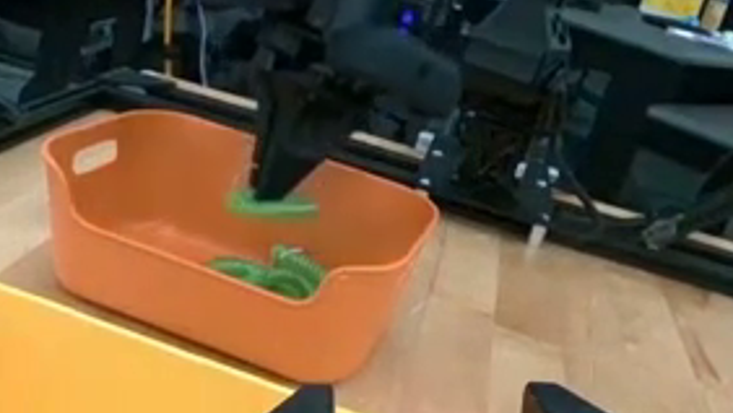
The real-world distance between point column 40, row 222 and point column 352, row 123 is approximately 9.0 inches.
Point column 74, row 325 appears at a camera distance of 11.3 inches.
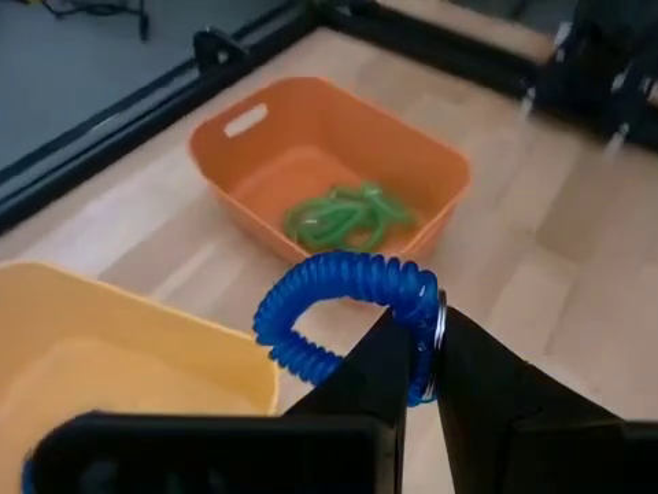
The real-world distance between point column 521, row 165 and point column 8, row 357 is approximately 18.3 inches.
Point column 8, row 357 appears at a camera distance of 12.1 inches.
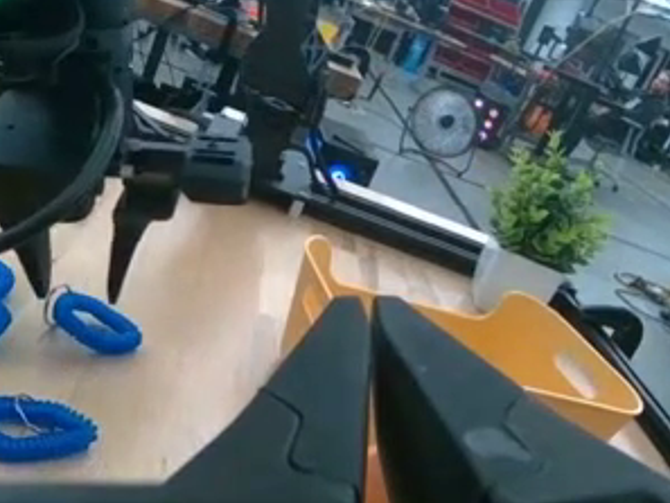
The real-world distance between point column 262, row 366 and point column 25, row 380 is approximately 6.1 inches.
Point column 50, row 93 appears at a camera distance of 12.9 inches.
